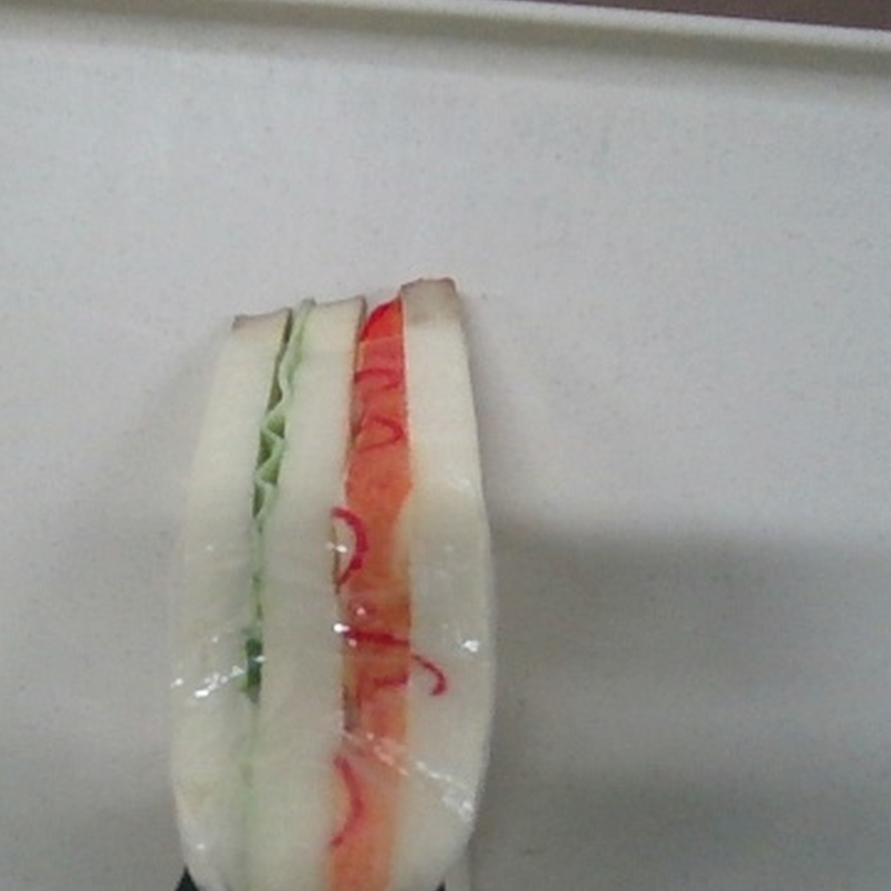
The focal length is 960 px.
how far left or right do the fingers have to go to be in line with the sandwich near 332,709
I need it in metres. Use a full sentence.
The TCP must translate sideways to align with the sandwich near 332,709, by 0.003 metres to the right.

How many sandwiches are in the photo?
There is one sandwich.

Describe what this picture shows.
A sandwich with pale bread, a green layer and an orange-red layer, wrapped in clear plastic, is seen against a plain light grey surface.

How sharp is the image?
Slightly soft and grainy.

